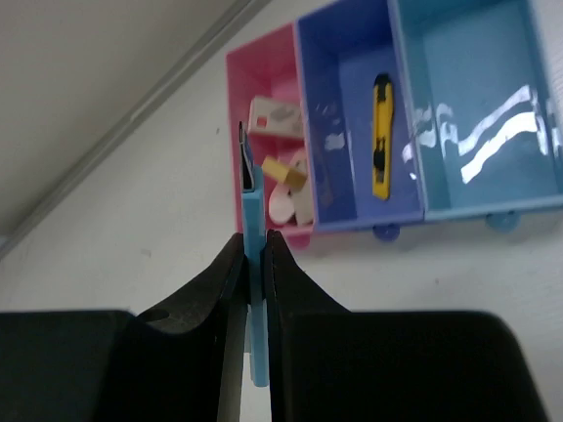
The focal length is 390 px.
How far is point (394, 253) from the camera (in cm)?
30.8
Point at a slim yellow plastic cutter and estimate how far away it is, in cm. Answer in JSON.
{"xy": [382, 89], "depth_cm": 31.4}
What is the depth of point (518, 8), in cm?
27.1
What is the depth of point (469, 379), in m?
0.030
